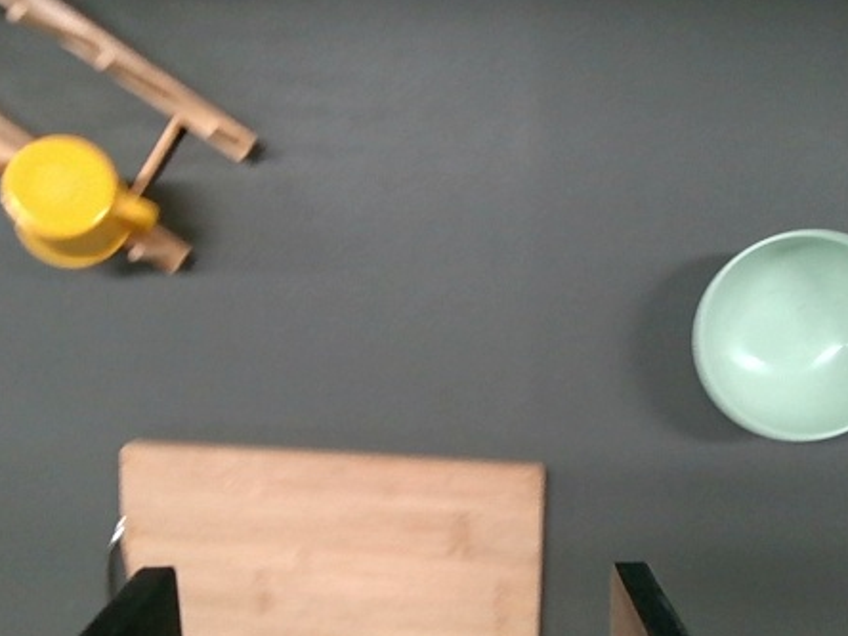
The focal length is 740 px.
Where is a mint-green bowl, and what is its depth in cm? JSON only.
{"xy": [806, 323], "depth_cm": 51.4}
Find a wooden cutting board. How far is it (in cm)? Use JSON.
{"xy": [360, 591], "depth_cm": 56.6}
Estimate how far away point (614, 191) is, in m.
0.53
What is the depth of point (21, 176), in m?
0.47
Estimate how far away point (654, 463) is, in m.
0.54
